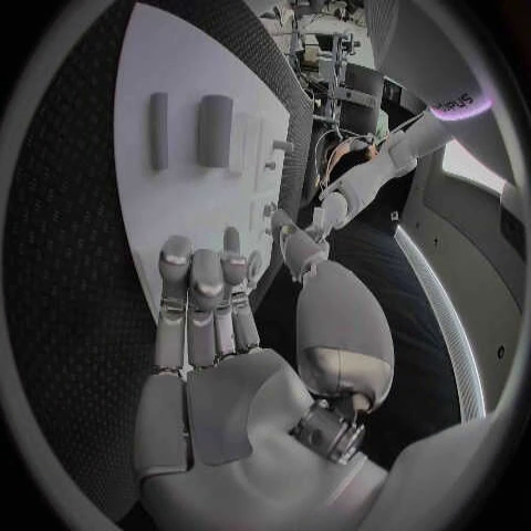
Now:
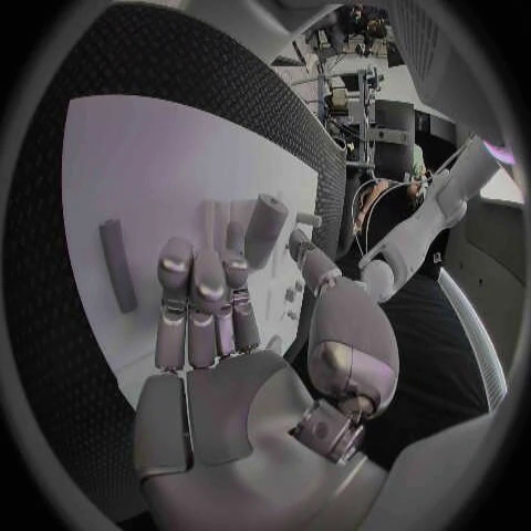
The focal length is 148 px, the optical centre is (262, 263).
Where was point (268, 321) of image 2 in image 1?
[250, 232]
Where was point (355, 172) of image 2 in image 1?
[321, 126]
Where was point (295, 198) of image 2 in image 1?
[273, 128]
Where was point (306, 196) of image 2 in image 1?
[280, 129]
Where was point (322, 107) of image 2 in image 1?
[293, 61]
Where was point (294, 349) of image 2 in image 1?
[268, 275]
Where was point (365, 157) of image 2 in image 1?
[331, 113]
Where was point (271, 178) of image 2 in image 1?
[257, 107]
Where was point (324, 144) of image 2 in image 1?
[296, 92]
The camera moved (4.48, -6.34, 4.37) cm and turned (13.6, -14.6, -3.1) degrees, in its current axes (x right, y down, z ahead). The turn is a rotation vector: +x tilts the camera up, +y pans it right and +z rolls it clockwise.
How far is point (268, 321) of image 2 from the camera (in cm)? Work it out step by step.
In image 1: (250, 232)
Lens distortion: too large to triangulate
Depth by eye ~ 26.8 cm
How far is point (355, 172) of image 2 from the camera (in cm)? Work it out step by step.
In image 1: (321, 126)
Lens distortion: too large to triangulate
Depth by eye ~ 104.2 cm
